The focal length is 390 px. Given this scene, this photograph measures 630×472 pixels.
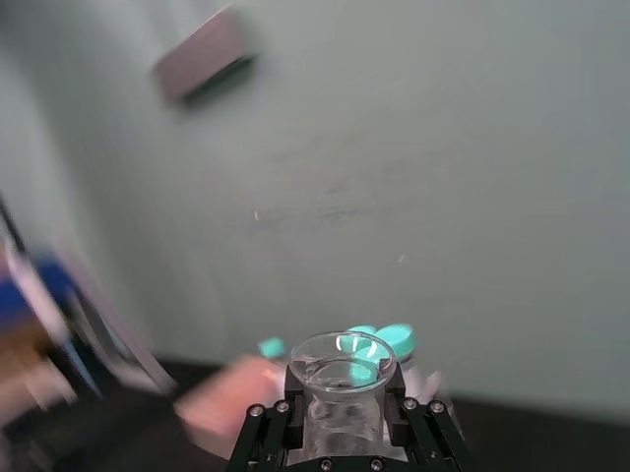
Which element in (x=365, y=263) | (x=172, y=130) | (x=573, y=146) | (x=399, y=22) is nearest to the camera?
(x=573, y=146)

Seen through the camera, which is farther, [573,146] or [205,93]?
[205,93]

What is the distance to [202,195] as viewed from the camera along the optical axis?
3.148 feet

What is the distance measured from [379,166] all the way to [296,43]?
26.1 centimetres

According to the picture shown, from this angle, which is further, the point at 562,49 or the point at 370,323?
the point at 370,323

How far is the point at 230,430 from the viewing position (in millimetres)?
409

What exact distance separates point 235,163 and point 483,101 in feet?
1.706

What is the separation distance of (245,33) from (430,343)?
0.688m

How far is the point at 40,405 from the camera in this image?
0.701 metres

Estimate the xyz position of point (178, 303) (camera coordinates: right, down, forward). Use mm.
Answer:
(-424, 208, 1206)

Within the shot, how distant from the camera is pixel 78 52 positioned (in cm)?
103.1

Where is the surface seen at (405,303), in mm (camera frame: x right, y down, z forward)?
(174, 128, 745)

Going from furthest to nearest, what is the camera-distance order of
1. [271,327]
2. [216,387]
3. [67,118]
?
[67,118] → [271,327] → [216,387]

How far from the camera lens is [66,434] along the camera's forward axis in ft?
1.904

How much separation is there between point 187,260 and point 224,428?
2.461 feet

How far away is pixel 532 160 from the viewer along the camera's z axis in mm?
545

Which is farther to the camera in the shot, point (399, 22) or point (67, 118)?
point (67, 118)

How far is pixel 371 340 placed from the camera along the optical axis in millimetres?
161

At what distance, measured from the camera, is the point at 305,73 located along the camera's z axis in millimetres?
688

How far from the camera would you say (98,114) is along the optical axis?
1.077 m

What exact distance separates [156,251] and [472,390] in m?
0.928

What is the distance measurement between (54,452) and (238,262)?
52.8cm

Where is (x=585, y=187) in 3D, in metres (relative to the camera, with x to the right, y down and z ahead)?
(0.367, -0.067, 0.522)
